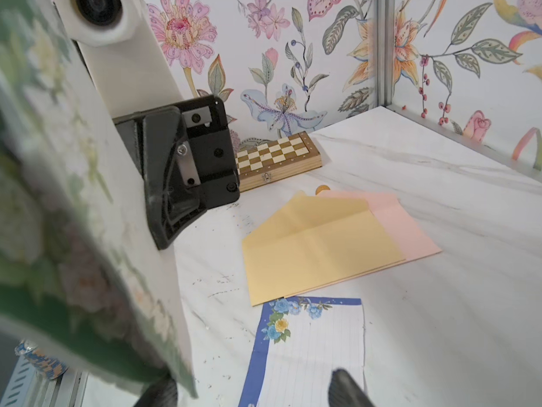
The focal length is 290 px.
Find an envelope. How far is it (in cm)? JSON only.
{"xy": [323, 241], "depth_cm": 46.2}
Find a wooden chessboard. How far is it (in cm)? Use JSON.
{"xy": [271, 162], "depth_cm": 64.3}
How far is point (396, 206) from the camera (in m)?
0.477
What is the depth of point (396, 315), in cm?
34.5
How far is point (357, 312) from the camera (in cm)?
36.1
